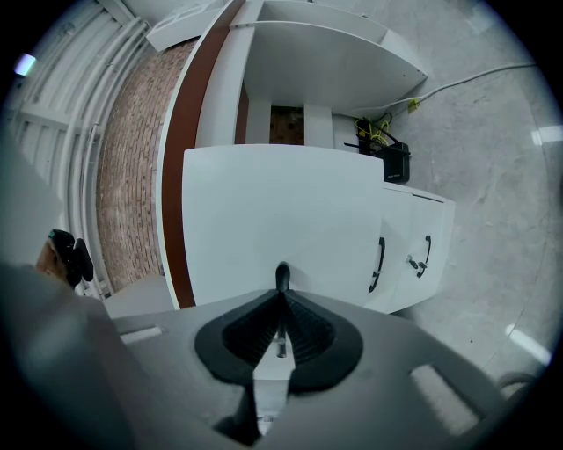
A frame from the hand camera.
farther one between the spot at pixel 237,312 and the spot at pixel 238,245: The spot at pixel 238,245
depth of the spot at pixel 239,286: 4.5 inches
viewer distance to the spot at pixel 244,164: 4.2 inches
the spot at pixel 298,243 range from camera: 4.5 inches
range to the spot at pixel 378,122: 22.2 inches
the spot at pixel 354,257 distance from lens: 4.2 inches
